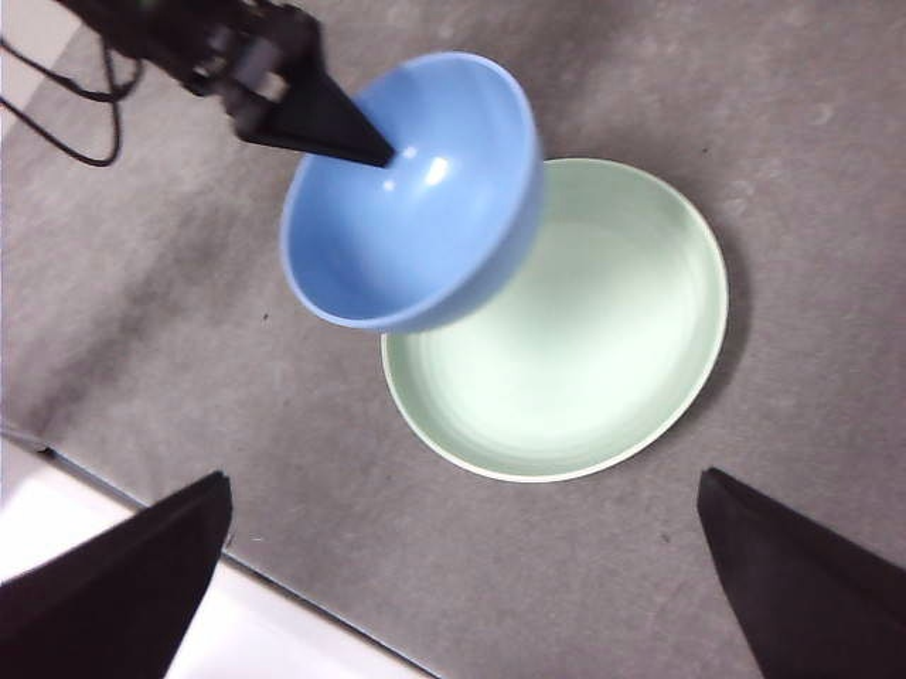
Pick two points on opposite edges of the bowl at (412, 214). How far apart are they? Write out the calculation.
Physical size ≈ 13.6 cm
Opposite edges: (323, 319), (517, 83)
Apparent size = √((517 − 323)² + (319 − 83)²) = 306 px
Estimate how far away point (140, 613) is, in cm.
9.5
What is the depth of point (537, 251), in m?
0.404
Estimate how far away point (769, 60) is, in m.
0.397
